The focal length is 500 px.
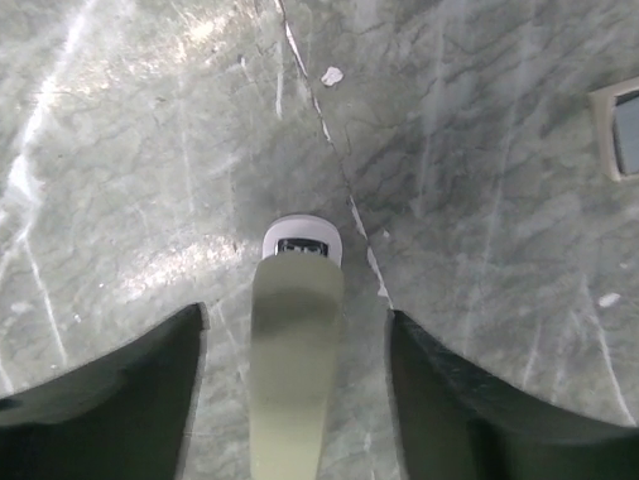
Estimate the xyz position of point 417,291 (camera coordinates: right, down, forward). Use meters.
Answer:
(0.040, 0.021, 0.200)

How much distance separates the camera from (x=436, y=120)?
0.176m

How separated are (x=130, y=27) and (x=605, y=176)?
17.5 cm

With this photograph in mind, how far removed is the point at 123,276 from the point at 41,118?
0.065 meters

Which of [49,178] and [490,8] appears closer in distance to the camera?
[490,8]

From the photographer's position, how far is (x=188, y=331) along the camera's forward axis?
0.411ft

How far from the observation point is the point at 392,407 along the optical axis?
0.724ft

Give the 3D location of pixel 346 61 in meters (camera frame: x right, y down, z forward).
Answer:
(0.009, -0.060, 0.169)

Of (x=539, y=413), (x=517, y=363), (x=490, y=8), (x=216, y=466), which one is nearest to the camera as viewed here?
(x=539, y=413)

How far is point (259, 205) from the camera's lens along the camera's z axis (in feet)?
0.614

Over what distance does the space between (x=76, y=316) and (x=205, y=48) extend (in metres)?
0.121

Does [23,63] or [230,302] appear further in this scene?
[230,302]

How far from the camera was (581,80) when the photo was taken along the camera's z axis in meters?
0.171

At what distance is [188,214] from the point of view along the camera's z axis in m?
0.189

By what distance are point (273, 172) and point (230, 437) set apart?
0.128 m

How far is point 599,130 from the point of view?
0.171 m

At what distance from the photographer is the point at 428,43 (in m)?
0.167

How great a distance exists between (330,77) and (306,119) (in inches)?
0.64

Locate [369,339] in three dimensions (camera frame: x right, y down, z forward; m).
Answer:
(0.021, 0.042, 0.208)

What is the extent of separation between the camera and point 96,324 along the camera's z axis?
0.677 ft

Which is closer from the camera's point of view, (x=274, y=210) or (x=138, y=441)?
(x=138, y=441)

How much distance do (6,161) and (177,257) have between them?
7.1cm

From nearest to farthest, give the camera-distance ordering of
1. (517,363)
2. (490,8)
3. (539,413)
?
(539,413)
(490,8)
(517,363)
